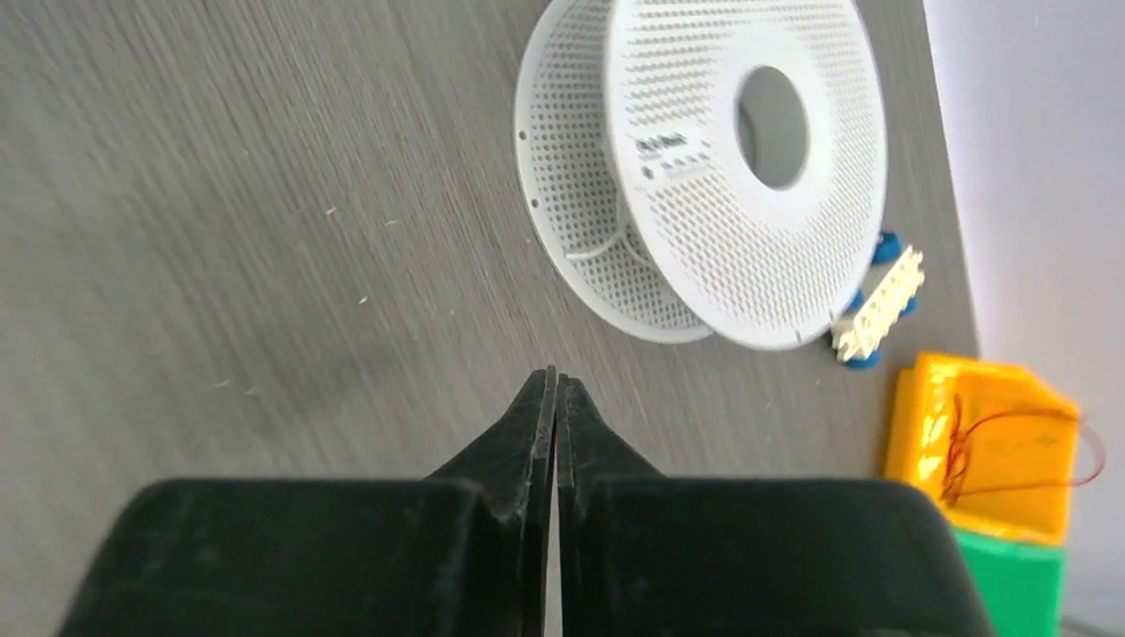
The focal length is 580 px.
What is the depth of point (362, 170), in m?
0.216
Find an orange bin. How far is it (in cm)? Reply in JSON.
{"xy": [982, 445], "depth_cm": 51.6}
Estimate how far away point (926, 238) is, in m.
0.487
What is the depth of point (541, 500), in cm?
7.6
